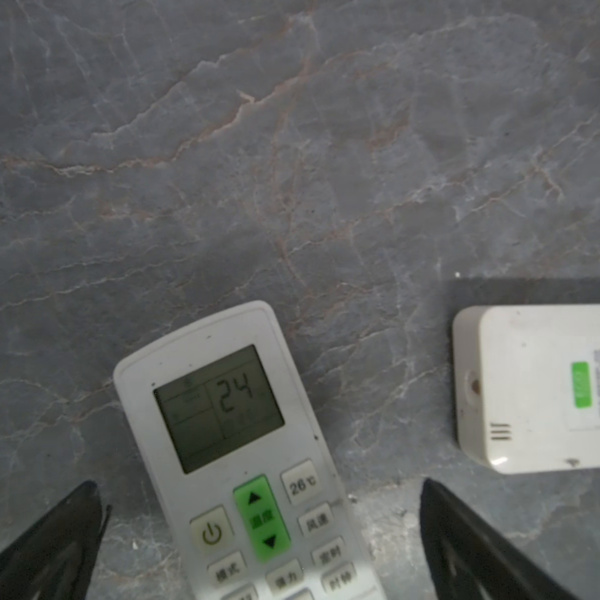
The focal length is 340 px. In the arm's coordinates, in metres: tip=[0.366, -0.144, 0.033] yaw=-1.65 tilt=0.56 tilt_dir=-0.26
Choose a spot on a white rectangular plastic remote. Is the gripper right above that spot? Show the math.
White rectangular plastic remote: pixel (230, 440)
Spot straight below the gripper: (254, 481)
Error right in the image ≈ -0.007 m
Error up in the image ≈ 0.011 m
Image right, in the arm's axes = (cos(yaw), sin(yaw)) = (cos(-1.65), sin(-1.65)) = (-0.079, -0.997)
Image up, in the arm's axes = (-sin(yaw), cos(yaw)) = (0.997, -0.079)
Move = error right × image right + error up × image up = -0.007 × (-0.079, -0.997) + 0.011 × (0.997, -0.079) = (0.012, 0.006) m
Target = tip + move = (0.366, -0.144) + (0.012, 0.006) = (0.378, -0.138) m
Distance to move = √(0.012² + 0.006²) = 0.013 m
Lined up (within 0.02 m)? 0.013 < 0.02, so yes
